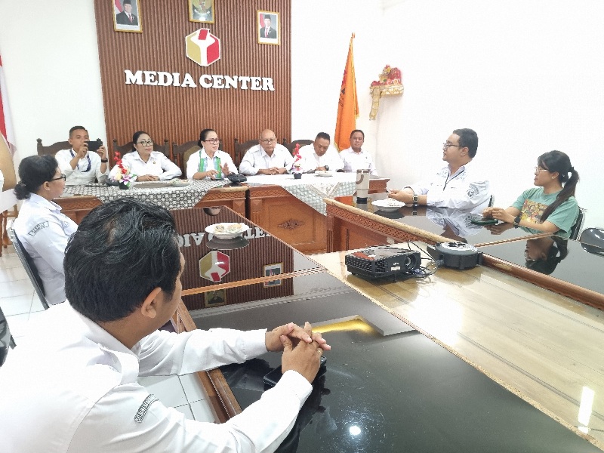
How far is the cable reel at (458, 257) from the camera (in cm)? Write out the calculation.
Edges: (426, 250), (482, 260)
Physical size ~ 27.6 cm
Apparent size = sqrt((482 - 426)**2 + (260 - 250)**2) = 57 px
Focal length ~ 450 px
Depth = focal length * physical size / apparent size = 450 * 27.6 / 57 = 217.9 cm
